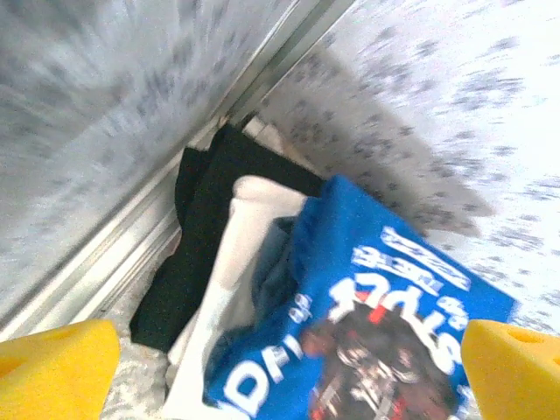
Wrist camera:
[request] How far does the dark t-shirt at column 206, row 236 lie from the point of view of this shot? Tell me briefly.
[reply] 0.32 m, roughly.
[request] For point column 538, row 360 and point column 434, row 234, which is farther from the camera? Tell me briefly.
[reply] Point column 434, row 234 is farther.
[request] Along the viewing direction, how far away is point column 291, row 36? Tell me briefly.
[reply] Approximately 0.30 m.
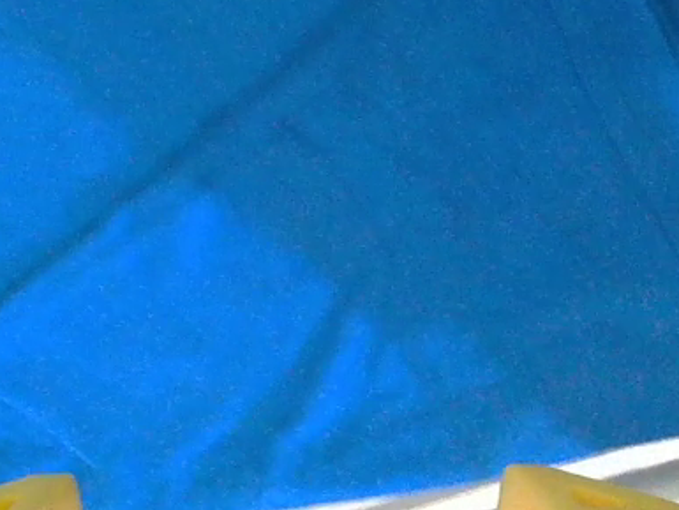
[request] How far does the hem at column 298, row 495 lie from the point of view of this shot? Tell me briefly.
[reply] 0.27 m, roughly.
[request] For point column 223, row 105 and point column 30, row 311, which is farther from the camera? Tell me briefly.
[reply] Point column 30, row 311 is farther.
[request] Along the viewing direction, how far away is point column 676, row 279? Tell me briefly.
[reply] Approximately 0.18 m.
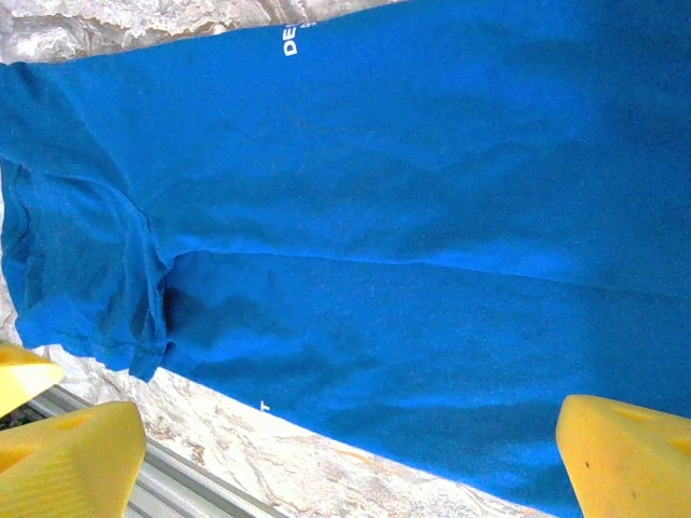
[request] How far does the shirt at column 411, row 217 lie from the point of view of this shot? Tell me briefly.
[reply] 0.19 m, roughly.
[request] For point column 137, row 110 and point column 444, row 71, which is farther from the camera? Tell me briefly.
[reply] Point column 137, row 110 is farther.
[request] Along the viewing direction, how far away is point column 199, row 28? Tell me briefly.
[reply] Approximately 0.25 m.
